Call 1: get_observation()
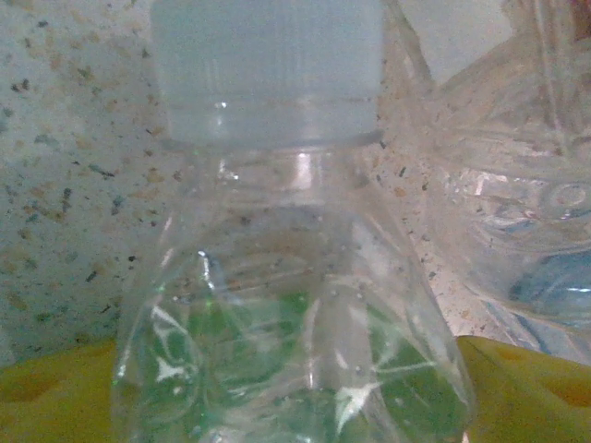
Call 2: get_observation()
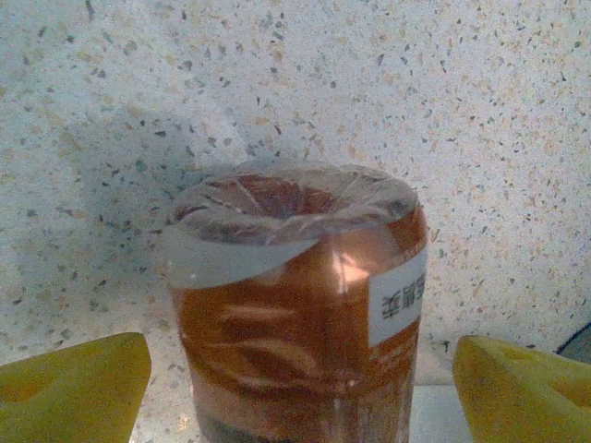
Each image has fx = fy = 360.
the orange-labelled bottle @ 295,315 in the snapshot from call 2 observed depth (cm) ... 6.6
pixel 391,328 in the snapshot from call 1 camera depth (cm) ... 7.2
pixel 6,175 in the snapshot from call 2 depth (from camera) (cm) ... 9.1
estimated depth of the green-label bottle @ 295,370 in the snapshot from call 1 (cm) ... 6.6
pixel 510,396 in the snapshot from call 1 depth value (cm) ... 6.7
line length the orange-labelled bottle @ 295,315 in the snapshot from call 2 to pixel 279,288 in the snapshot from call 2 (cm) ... 0.6
